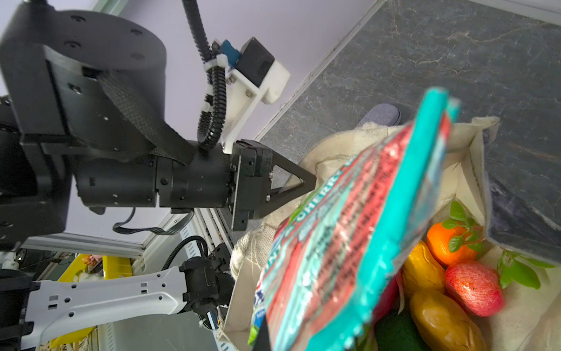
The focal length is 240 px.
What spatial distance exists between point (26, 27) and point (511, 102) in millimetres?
573

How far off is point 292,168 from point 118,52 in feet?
0.544

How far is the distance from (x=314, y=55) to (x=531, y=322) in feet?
2.045

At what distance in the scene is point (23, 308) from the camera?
11.22 inches

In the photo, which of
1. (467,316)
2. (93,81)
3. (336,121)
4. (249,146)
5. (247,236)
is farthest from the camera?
(336,121)

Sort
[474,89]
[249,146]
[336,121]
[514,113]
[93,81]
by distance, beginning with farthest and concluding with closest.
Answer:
[336,121] → [474,89] → [514,113] → [249,146] → [93,81]

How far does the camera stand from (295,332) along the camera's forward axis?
0.065 metres

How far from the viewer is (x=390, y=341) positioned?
29.1 cm

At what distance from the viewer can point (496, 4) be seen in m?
0.457

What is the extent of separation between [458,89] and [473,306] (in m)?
0.352

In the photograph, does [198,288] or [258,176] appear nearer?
[258,176]

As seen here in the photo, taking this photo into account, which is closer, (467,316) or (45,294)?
(467,316)

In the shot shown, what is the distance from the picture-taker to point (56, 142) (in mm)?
134

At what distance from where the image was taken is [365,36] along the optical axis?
59.0 centimetres

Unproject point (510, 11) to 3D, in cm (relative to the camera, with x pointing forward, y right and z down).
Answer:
(44.0, 42.1, -28.1)

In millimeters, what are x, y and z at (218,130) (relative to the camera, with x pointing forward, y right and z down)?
(185, -48, -32)

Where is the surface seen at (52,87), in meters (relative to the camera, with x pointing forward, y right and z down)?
(0.117, -0.113, -0.040)

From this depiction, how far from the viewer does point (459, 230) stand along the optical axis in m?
0.323

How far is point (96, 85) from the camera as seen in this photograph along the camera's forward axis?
11.6 cm

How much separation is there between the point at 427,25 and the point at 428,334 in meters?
0.553

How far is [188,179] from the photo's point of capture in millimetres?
189

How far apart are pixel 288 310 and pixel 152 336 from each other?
0.738 meters

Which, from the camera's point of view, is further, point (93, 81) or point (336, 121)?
point (336, 121)
